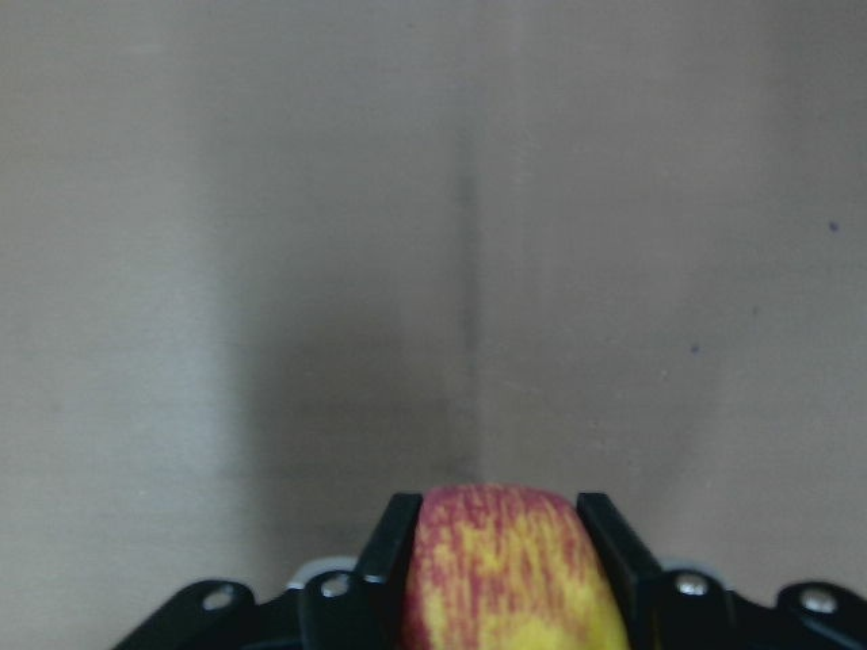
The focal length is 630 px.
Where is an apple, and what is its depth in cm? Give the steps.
Pixel: (507, 574)
Endpoints: (411, 567), (600, 567)
Span in the image = 600 - 411 = 189 px
Actual span: about 3.7 cm
Depth = focal length * actual span / span in the image = 630 * 3.7 / 189 = 12.3 cm
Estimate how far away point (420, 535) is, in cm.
12.6
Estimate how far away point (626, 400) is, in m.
0.164
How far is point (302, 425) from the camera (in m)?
0.173
